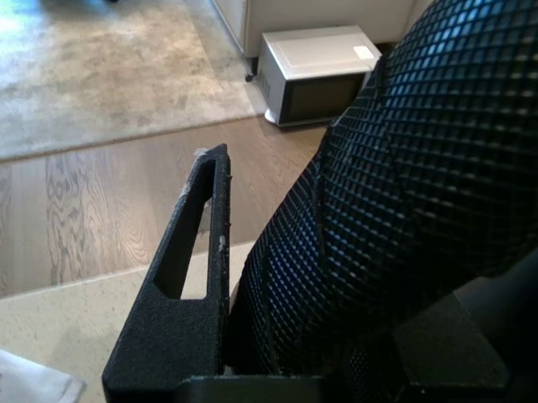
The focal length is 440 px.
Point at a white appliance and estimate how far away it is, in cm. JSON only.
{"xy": [317, 61], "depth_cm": 182.1}
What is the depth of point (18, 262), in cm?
156.3
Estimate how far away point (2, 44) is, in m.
2.37
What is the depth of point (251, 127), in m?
1.99
